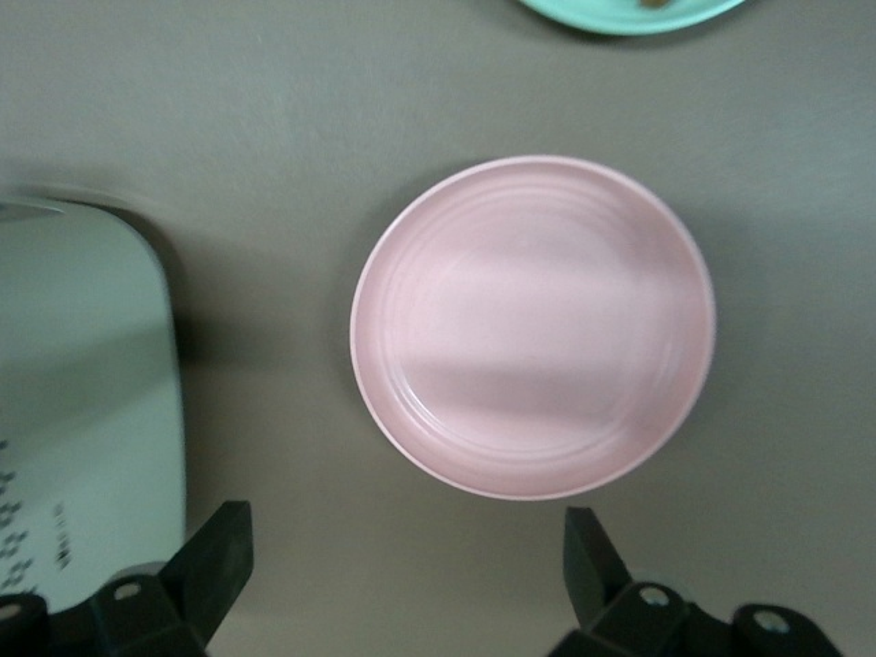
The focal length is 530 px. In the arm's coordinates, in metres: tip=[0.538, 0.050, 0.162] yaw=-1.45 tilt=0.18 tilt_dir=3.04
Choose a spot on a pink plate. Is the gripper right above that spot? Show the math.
Pink plate: at (534, 325)
Spot straight below the gripper: (435, 366)
Gap right in the picture ≈ 0.059 m
Gap up in the picture ≈ 0.025 m
Picture right, in the arm's axes = (cos(yaw), sin(yaw)) = (cos(-1.45), sin(-1.45)) = (0.121, -0.993)
Picture up, in the arm's axes = (-sin(yaw), cos(yaw)) = (0.993, 0.121)
Move = gap right × picture right + gap up × picture up = 0.059 × (0.121, -0.993) + 0.025 × (0.993, 0.121) = (0.032, -0.056) m
New position = tip + move = (0.538, 0.050) + (0.032, -0.056) = (0.570, -0.006) m
Distance to move = √(0.032² + (-0.056)²) = 0.064 m
Lined up (within 0.02 m)? 0.064 ≥ 0.02, so no
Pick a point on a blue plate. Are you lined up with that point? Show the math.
Blue plate: at (624, 23)
Spot straight below the gripper: (435, 366)
Gap right in the picture ≈ 0.097 m
Gap up in the picture ≈ 0.179 m
Picture right, in the arm's axes = (cos(yaw), sin(yaw)) = (cos(-1.45), sin(-1.45)) = (0.121, -0.993)
Picture up, in the arm's axes = (-sin(yaw), cos(yaw)) = (0.993, 0.121)
Move = gap right × picture right + gap up × picture up = 0.097 × (0.121, -0.993) + 0.179 × (0.993, 0.121) = (0.189, -0.075) m
New position = tip + move = (0.538, 0.050) + (0.189, -0.075) = (0.727, -0.025) m
Distance to move = √(0.189² + (-0.075)²) = 0.203 m
Lined up (within 0.02 m)? 0.203 ≥ 0.02, so no
